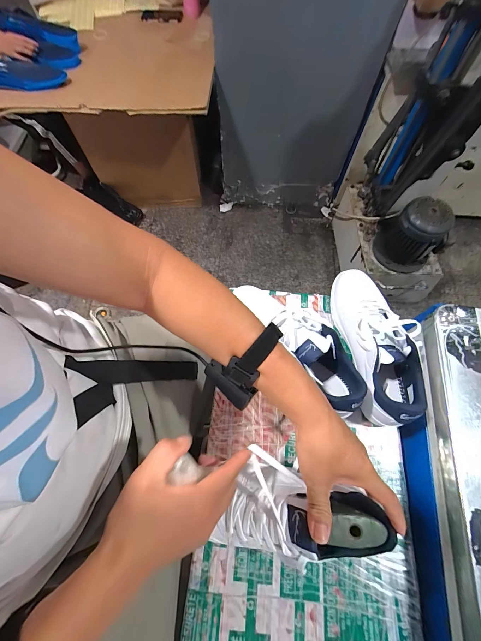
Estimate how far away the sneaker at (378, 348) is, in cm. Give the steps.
Edge pixels: (356, 269), (406, 424)
True size across the view ≈ 28.0 cm
Size in pixels = √((406 - 356)² + (424 - 269)²) = 163 px
Focal length ≈ 280 px
Depth = focal length × true size / size in pixels = 280 × 28.0 / 163 = 48.1 cm
